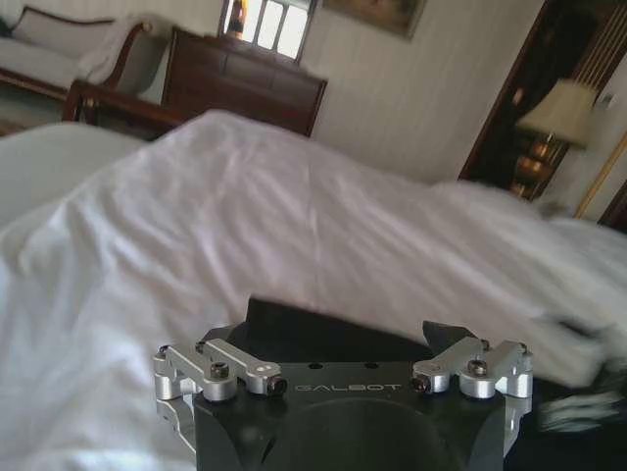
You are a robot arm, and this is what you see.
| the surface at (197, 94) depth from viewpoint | 288.0 centimetres |
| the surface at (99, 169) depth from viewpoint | 112.6 centimetres |
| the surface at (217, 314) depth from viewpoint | 42.8 centimetres |
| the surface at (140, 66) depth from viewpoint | 273.6 centimetres |
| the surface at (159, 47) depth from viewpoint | 276.4 centimetres |
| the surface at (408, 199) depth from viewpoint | 127.0 centimetres |
